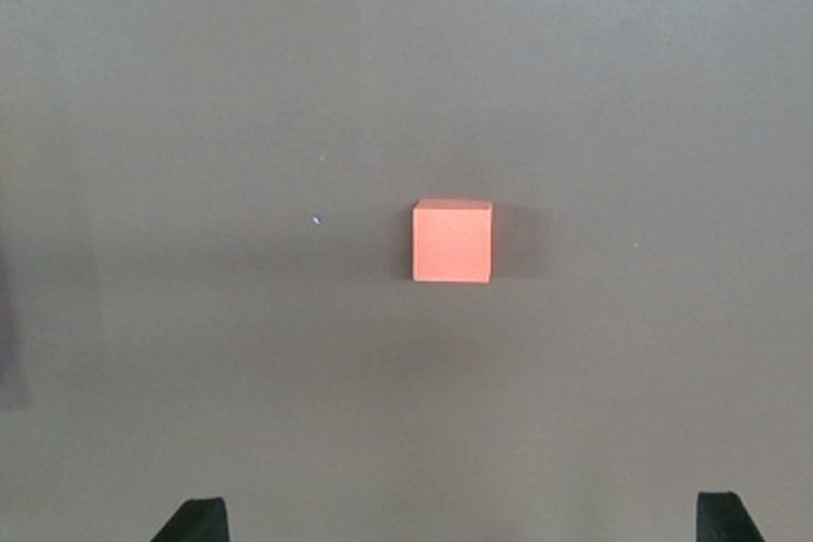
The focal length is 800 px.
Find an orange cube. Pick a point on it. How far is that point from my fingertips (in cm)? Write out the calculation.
Where the fingertips would meet: at (463, 510), depth ≈ 16.4 cm
Orange cube: at (454, 228), depth ≈ 64.2 cm
Ahead = object depth − fingertip depth = 64.2 − 16.4 = 47.8 cm
Right of the fingertips ≈ -3.9 cm
Down from the fingertips ≈ -5.3 cm
Distance = √(ahead² + right² + down²) = √(47.8² + (-3.9)² + (-5.3)²) = 48.3 cm
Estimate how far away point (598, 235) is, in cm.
70.2
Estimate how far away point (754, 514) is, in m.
0.749
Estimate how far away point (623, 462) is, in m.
0.740
